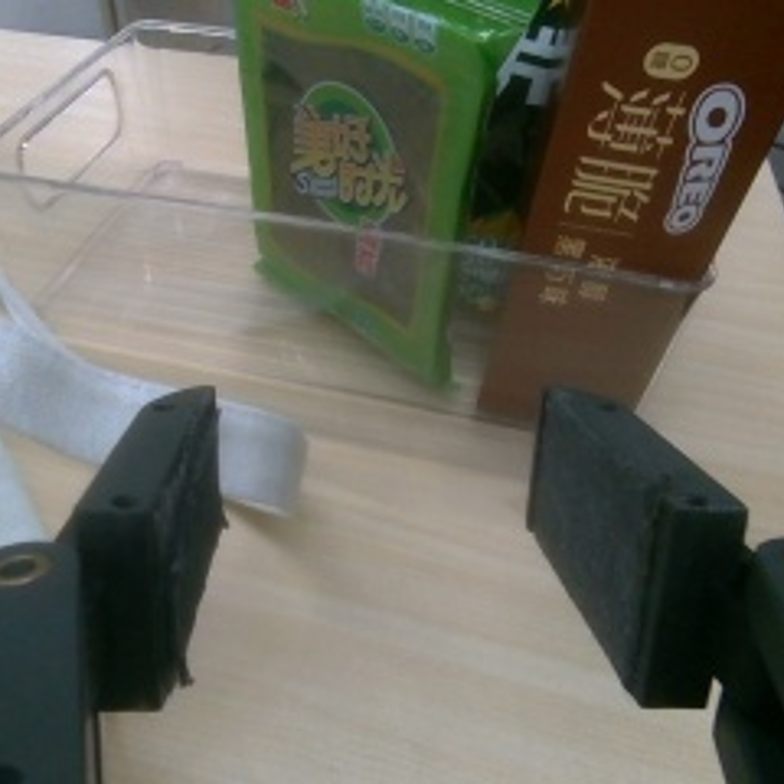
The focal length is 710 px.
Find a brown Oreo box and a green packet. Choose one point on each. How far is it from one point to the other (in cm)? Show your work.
Brown Oreo box: at (687, 66), depth ≈ 17.1 cm
Green packet: at (367, 73), depth ≈ 21.5 cm
Gap in the image plane ≈ 7.6 cm
Depth gap = 21.5 - 17.1 = 4.4 cm
Total distance = √(gap in the image plane² + depth gap²) = √(7.6² + 4.4²) = 8.8 cm
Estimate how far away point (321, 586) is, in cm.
22.8
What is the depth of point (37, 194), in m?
0.251
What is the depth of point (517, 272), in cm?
22.0
